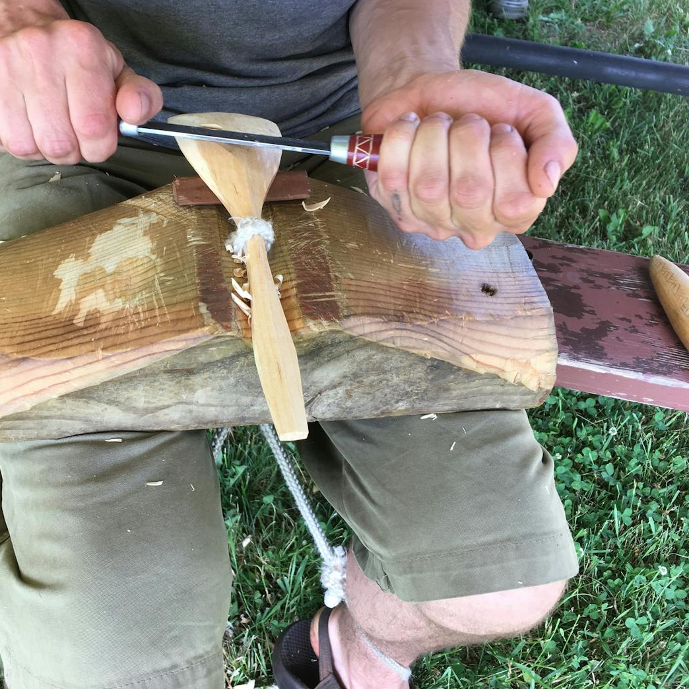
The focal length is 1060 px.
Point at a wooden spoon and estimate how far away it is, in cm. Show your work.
Pixel: (248, 200)
Opposite edges: (223, 113), (296, 440)
Apparent size = √((296 - 223)² + (440 - 113)²) = 335 px
True size ≈ 19.5 cm
Distance from the camera = focal length · true size / apparent size = 1060 · 19.5 / 335 = 61.7 cm
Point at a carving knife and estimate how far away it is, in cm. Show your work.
Pixel: (330, 150)
Opposite edges: (117, 125), (377, 154)
Apparent size = √((377 - 117)² + (154 - 125)²) = 262 px
True size ≈ 15.2 cm
Distance from the camera = focal length · true size / apparent size = 1060 · 15.2 / 262 = 61.5 cm
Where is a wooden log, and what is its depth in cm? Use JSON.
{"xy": [193, 340], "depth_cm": 60.1}
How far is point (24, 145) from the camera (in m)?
0.626
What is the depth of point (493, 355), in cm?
64.2
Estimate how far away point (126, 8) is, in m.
0.743
